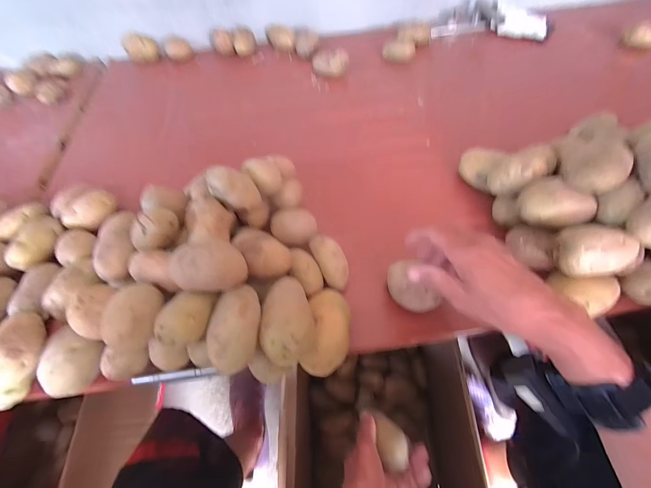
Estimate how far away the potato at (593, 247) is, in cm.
33.4
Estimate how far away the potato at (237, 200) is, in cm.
38.7
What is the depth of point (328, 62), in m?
0.613
